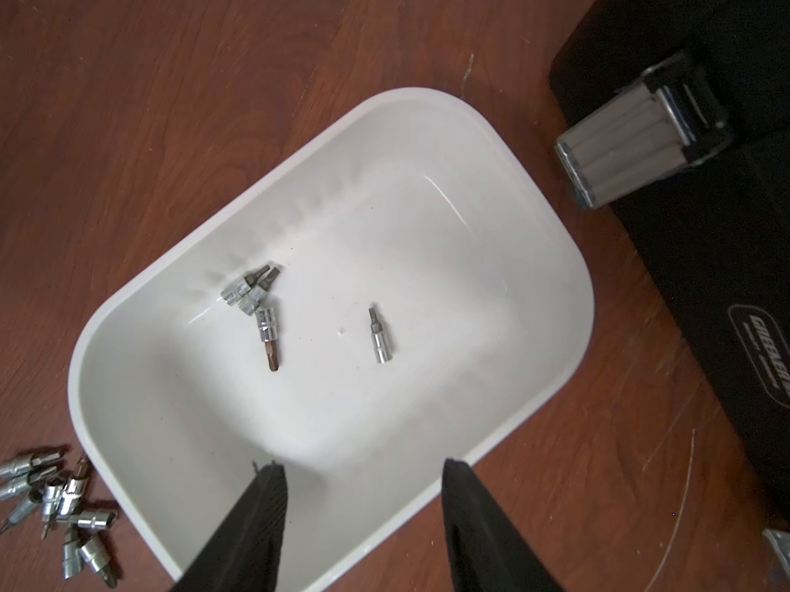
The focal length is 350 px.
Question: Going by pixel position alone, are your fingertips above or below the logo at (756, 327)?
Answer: Below

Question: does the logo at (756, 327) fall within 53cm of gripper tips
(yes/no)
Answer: Yes

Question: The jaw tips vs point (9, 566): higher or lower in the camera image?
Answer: Higher

